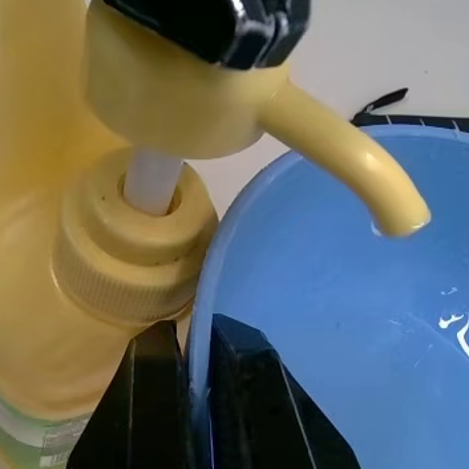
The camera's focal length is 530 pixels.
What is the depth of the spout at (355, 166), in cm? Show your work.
Real span ≈ 2.7 cm
Edges: (274, 95), (422, 225)
Span in pixels = √((422 - 274)² + (225 - 95)²) = 197 px
Distance = focal length × real span / span in pixels = 530 × 2.7 / 197 = 7.3 cm
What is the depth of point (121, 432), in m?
0.07
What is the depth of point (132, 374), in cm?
7.3
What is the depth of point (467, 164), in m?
0.12
